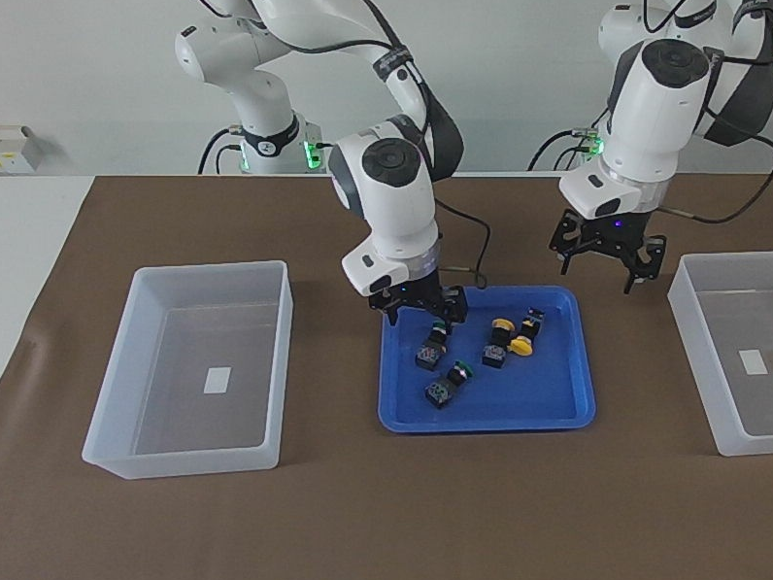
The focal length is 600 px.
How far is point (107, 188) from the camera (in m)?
1.203
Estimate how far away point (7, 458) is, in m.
0.873
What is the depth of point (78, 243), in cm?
111.3
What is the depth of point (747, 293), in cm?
107.5
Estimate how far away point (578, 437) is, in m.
0.918
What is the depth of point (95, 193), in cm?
118.9
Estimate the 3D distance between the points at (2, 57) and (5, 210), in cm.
81.4
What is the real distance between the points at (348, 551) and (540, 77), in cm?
145.4
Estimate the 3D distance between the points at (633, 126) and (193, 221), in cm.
87.4
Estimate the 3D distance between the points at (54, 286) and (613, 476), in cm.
100.0
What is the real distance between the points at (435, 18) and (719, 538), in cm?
141.6
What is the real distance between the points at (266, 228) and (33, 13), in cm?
104.5
